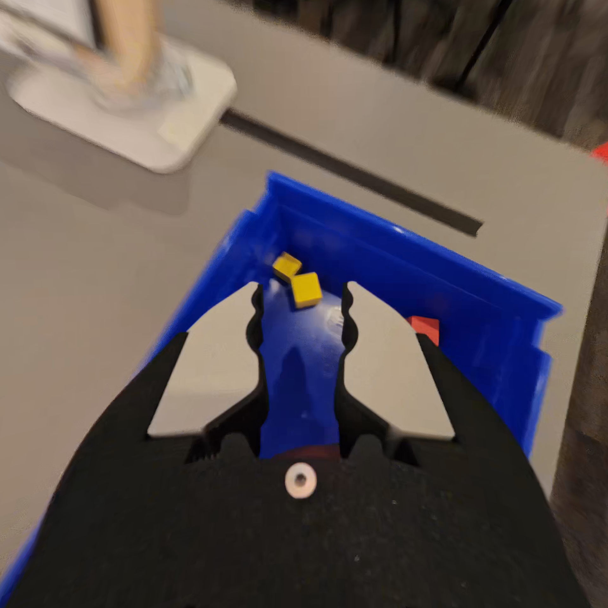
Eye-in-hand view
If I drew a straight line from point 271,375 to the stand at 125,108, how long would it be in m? 0.351 m
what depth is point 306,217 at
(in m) 0.198 m
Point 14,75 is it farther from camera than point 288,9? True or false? false
